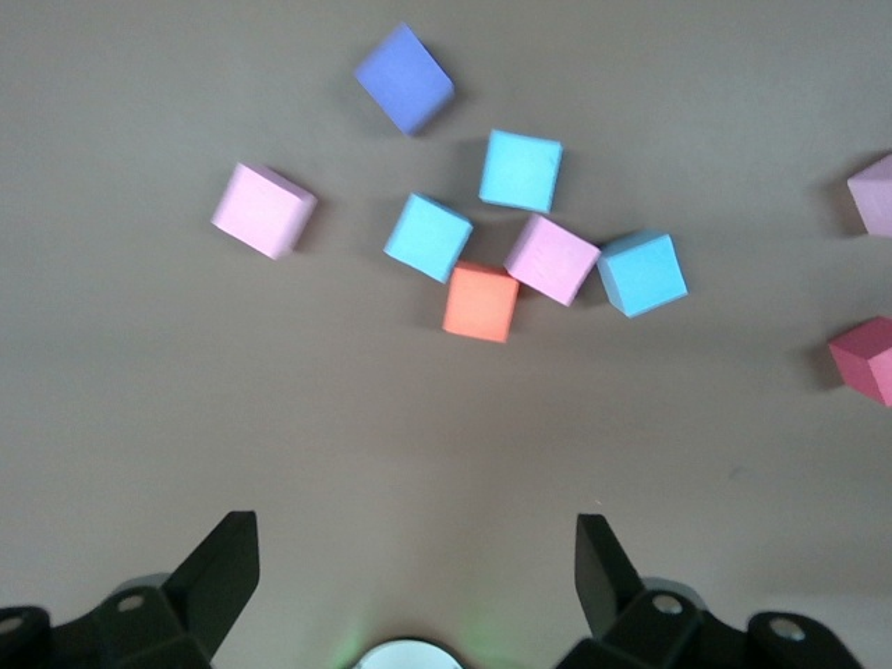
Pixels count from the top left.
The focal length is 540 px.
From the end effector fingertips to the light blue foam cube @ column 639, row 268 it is 40 cm.
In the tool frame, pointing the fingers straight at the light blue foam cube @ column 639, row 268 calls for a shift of 18 cm right and 10 cm up.
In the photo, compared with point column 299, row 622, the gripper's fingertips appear higher.
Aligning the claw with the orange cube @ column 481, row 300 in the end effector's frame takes 4 cm right and 7 cm up.
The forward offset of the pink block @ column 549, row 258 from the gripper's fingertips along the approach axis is 35 cm.
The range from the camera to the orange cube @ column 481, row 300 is 51 cm.
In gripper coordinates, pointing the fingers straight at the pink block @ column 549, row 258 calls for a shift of 10 cm right and 11 cm up.
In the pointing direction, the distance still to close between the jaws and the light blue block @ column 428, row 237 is 34 cm.
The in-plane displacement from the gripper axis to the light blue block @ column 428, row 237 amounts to 1 cm left and 13 cm up.
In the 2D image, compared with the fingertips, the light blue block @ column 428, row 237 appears higher.
